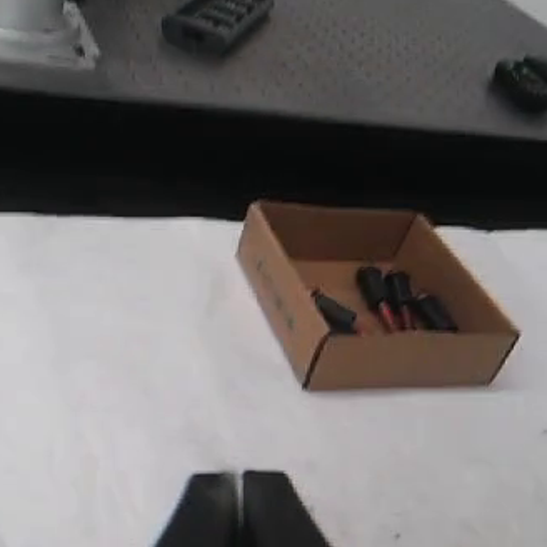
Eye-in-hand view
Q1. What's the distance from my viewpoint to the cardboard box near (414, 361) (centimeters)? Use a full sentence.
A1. The estimated depth of the cardboard box near (414, 361) from the camera is 53.8 cm.

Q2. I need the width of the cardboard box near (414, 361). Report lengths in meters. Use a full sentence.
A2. The real-world width of the cardboard box near (414, 361) is close to 0.170 m.

